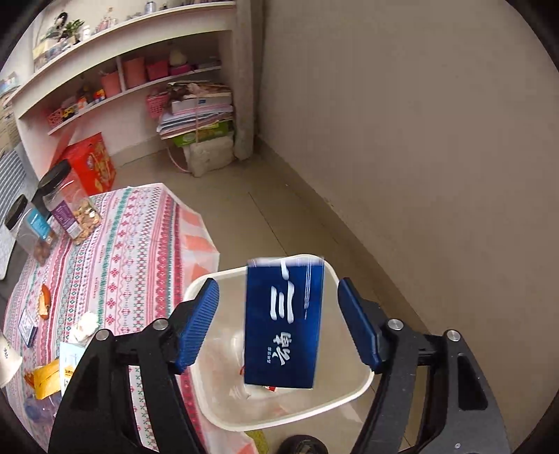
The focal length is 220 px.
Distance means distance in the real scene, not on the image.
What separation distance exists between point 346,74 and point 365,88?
7.3 cm

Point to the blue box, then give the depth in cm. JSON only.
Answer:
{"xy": [283, 325], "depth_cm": 9.7}

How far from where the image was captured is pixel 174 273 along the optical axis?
304 mm

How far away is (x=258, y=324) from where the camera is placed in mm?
98

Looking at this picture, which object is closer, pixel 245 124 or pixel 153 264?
pixel 153 264

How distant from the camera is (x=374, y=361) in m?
0.06

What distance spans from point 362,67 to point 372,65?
0.102ft

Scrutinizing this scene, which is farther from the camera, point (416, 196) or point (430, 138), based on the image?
point (416, 196)

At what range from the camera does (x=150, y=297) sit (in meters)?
0.27

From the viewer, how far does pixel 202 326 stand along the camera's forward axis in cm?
8.5

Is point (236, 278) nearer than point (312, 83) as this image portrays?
Yes

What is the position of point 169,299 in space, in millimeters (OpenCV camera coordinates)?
(-160, 104, 271)

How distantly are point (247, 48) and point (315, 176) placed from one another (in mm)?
555

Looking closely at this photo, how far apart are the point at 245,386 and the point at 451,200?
560 millimetres

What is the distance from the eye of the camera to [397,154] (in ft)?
1.27

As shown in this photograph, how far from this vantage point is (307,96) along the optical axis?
0.57 metres

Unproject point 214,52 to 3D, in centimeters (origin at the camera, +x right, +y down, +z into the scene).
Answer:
(-31.3, -84.6, 74.0)

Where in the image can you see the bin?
[344,393]

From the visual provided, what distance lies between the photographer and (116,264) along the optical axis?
11.55 inches
